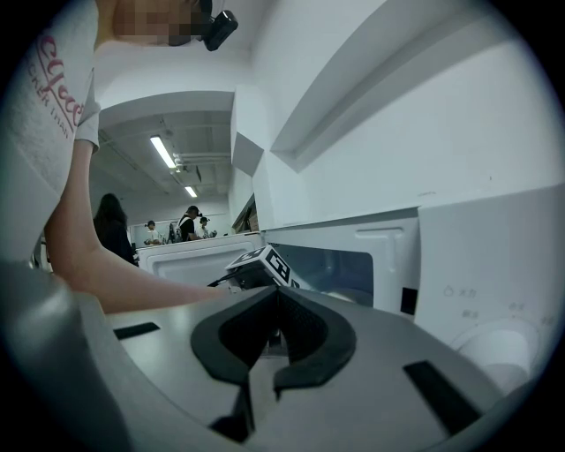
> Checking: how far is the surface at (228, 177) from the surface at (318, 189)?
It's about 4.472 m.
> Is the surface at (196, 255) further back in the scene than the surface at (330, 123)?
nope
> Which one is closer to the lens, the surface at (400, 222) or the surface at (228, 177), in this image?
That would be the surface at (400, 222).
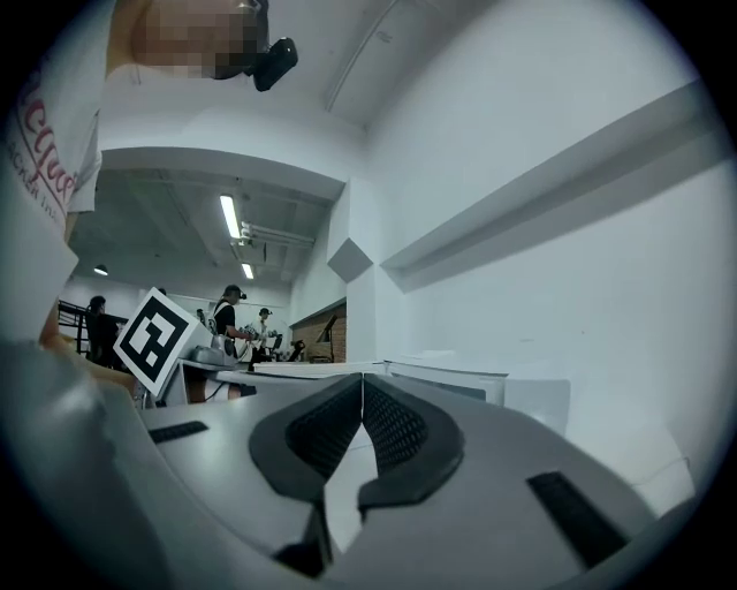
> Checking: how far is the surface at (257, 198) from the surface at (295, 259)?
It's about 2.102 m.
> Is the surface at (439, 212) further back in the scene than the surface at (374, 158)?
nope
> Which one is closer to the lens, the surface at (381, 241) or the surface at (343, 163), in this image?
That would be the surface at (381, 241).
